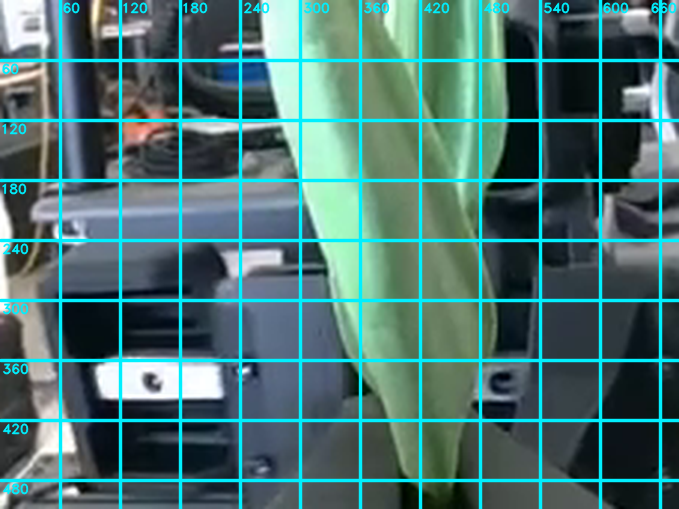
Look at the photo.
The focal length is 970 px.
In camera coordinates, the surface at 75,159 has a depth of 104.0 cm.
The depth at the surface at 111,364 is 24.1 cm.
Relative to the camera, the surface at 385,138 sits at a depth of 9.2 cm.
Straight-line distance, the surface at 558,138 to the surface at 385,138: 13.1 cm.
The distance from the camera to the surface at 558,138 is 21.4 cm.
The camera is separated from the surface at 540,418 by 16.9 cm.
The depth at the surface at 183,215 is 96.6 cm.
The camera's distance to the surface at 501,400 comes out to 19.3 cm.
